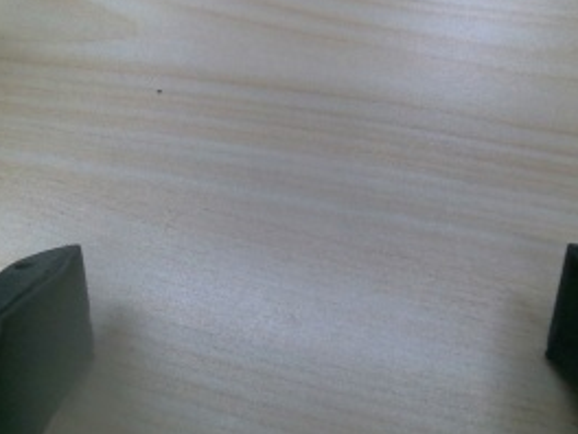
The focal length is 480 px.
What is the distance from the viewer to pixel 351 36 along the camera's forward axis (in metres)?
0.140

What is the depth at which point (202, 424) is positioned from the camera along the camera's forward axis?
90 mm

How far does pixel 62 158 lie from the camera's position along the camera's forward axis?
0.386 ft

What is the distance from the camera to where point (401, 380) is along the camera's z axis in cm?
9.3

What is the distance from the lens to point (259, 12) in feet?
0.474

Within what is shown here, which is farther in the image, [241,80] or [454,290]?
[241,80]

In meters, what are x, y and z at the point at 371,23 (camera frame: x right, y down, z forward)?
(0.024, -0.057, 0.143)

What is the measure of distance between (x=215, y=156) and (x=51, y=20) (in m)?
0.071

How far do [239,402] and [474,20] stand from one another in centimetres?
12.7

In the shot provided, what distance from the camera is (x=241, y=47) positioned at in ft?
0.450

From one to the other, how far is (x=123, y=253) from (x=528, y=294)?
89mm

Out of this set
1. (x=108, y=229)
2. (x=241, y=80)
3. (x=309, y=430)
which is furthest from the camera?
(x=241, y=80)

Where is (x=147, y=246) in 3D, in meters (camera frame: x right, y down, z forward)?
(-0.032, 0.007, 0.108)

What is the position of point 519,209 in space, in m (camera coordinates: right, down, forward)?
(0.054, -0.002, 0.114)

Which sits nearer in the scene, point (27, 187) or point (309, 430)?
point (309, 430)

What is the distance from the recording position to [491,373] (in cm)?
9.5

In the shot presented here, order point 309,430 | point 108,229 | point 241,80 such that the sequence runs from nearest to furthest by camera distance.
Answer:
1. point 309,430
2. point 108,229
3. point 241,80

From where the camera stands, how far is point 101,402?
0.091 metres

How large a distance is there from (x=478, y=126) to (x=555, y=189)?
0.97 inches

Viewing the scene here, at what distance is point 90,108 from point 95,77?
0.42 inches

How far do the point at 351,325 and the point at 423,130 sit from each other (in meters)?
0.056

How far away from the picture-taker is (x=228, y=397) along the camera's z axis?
3.59 inches
